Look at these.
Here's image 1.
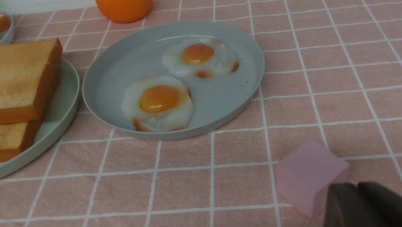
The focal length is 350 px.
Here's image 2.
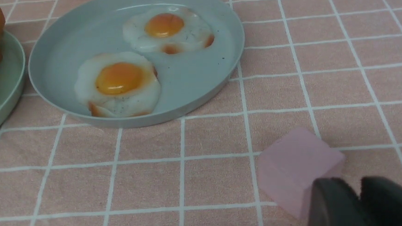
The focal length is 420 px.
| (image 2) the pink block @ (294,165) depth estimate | 9.5 in |
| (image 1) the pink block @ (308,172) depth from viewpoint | 9.2 in |
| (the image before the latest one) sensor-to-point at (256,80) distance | 14.2 in |
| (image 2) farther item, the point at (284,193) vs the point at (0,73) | The point at (0,73) |
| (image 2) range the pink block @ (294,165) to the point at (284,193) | 0.7 in |
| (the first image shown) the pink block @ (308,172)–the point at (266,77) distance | 6.1 in |
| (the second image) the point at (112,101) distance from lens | 12.9 in |
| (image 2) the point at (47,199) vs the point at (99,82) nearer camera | The point at (47,199) |
